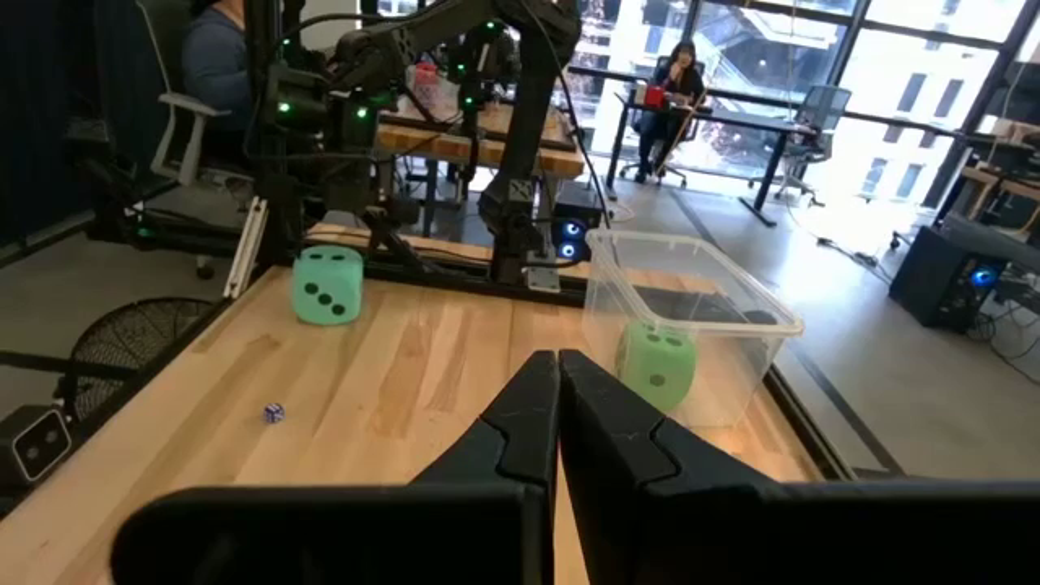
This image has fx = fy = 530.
The teal die at [327, 267] has a depth from the camera of 0.670 m.
Side to side, the width of the teal die at [327, 267] is about 0.086 m.
